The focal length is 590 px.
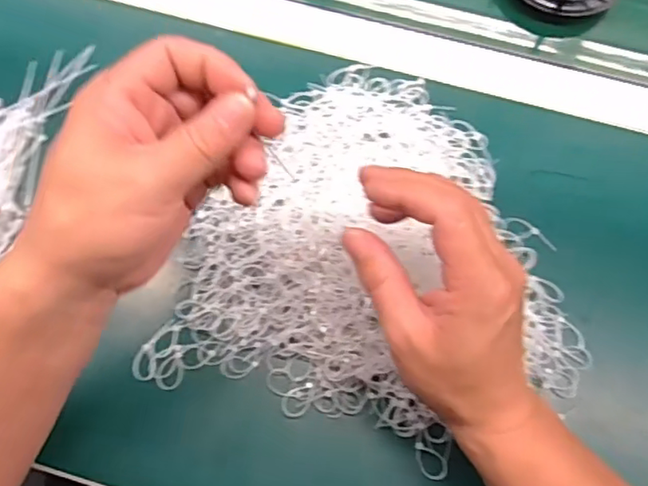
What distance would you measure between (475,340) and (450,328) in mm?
13

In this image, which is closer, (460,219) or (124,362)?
(460,219)

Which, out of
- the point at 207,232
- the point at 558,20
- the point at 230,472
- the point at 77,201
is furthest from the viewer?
the point at 558,20

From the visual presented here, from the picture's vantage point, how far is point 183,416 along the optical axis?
1.231 ft

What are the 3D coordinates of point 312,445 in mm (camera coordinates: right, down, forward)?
(-8, 127, 369)

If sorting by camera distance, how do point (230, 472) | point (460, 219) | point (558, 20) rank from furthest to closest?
point (558, 20) → point (230, 472) → point (460, 219)

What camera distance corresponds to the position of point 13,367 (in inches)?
10.45

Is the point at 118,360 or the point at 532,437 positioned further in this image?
the point at 118,360

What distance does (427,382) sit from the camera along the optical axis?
11.53 inches

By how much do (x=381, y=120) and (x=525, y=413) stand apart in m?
0.225

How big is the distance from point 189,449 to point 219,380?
0.151ft

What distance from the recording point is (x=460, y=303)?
0.279 meters

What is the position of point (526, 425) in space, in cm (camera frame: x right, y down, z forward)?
(10.2, 9.2, 30.0)

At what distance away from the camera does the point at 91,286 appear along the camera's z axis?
263 mm

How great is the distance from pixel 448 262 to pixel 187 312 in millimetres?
193

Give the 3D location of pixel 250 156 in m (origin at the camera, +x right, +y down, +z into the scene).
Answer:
(-0.035, -0.042, 0.277)

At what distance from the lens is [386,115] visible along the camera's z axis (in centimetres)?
43.2

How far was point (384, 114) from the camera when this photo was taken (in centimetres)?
43.1

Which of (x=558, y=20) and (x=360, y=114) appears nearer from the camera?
(x=360, y=114)

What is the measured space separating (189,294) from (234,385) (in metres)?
0.068

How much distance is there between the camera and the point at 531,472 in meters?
0.293

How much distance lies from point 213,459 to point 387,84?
29.6 cm

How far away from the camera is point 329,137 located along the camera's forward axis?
0.419 m
